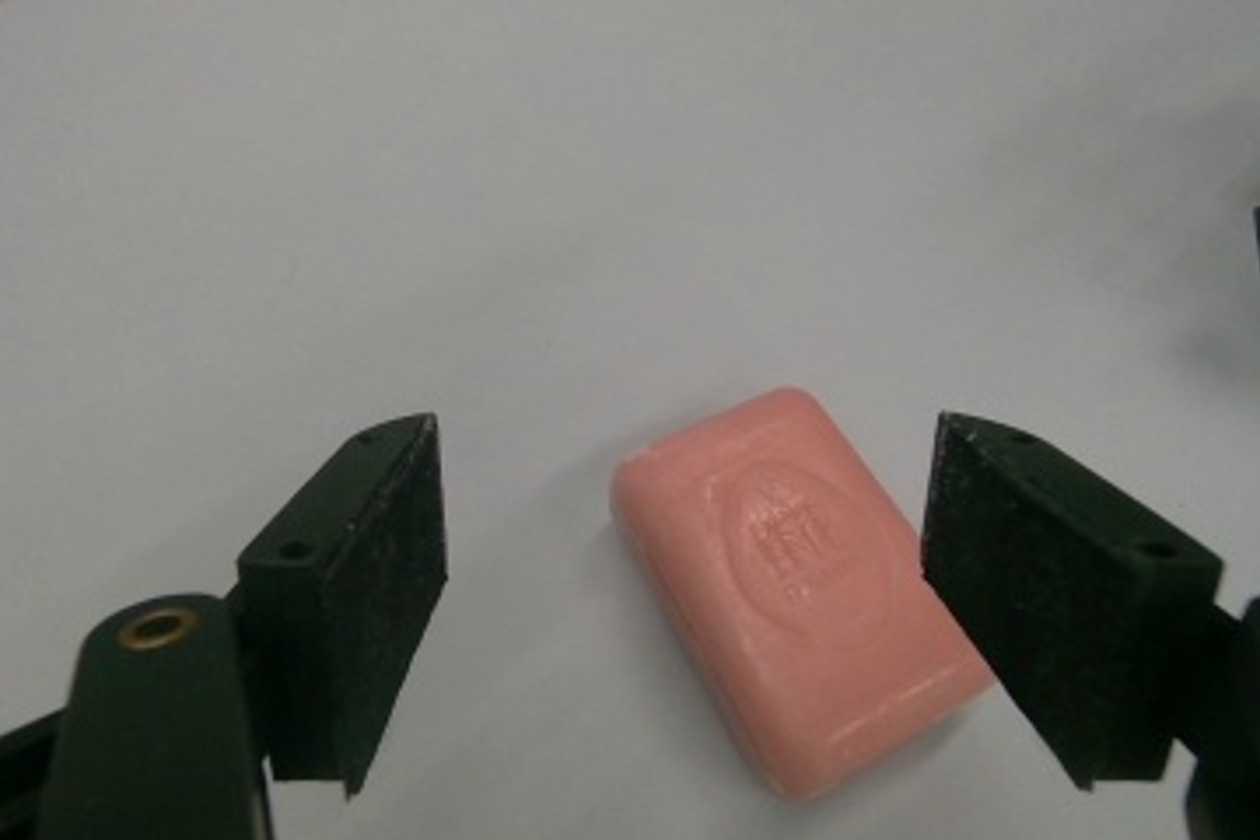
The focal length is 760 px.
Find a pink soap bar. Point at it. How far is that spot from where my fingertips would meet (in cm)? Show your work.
Where the fingertips would meet: pixel (670, 470), depth ≈ 11.4 cm
Pink soap bar: pixel (768, 530), depth ≈ 15.8 cm
Forward = object depth - fingertip depth = 15.8 - 11.4 = 4.4 cm
Right of the fingertips ≈ 2.4 cm
Down from the fingertips ≈ 1.5 cm
Straight-line distance = √(forward² + right² + down²) = √(4.4² + 2.4² + 1.5²) = 5.2 cm
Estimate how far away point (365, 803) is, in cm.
15.6
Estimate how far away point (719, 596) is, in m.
0.152
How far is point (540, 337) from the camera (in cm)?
21.7
